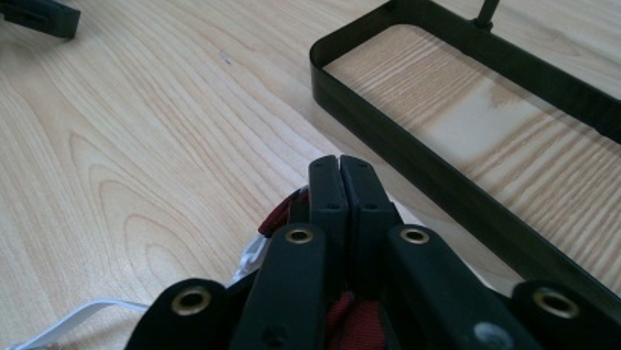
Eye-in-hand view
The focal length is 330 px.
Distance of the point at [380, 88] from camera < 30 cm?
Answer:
yes
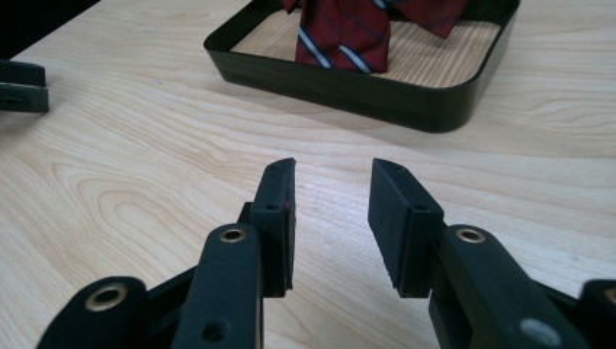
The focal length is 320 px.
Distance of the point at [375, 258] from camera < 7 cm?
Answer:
no
